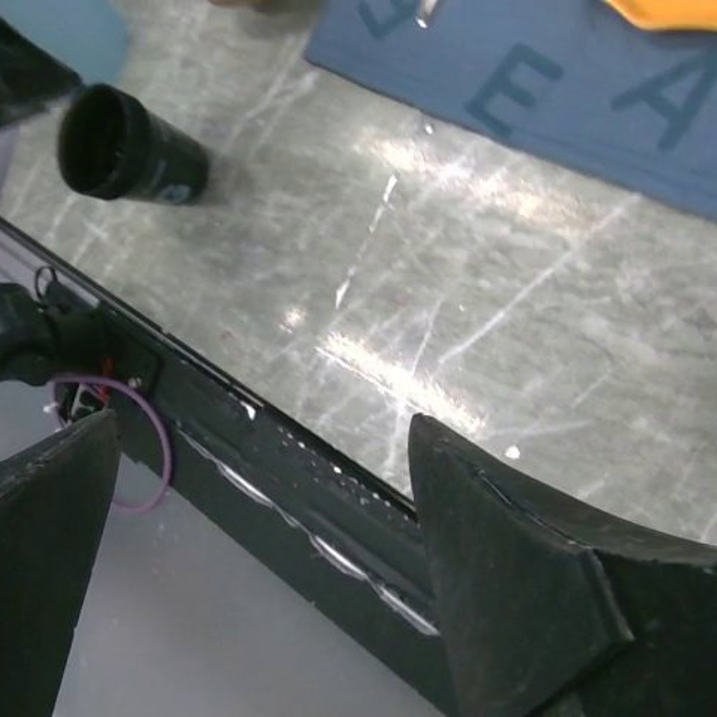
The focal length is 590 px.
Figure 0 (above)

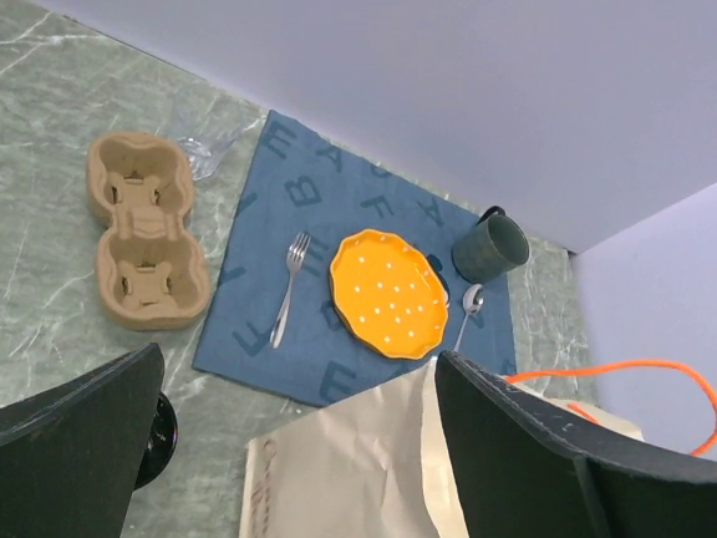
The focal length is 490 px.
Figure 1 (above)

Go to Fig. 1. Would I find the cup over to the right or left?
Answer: Right
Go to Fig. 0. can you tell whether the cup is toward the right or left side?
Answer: Left
